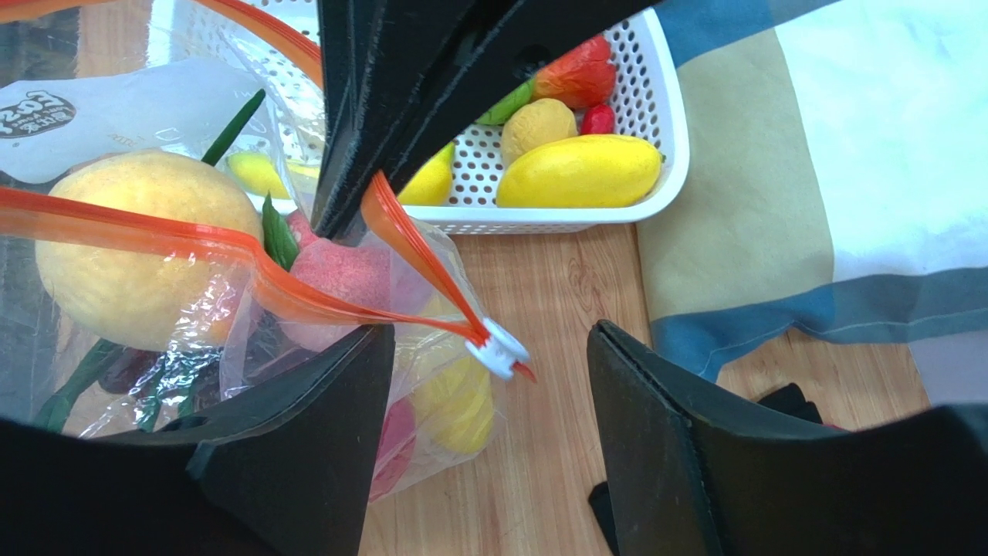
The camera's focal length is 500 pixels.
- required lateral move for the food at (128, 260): left
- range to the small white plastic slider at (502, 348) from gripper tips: 2.4 centimeters
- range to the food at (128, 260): 15.8 centimeters
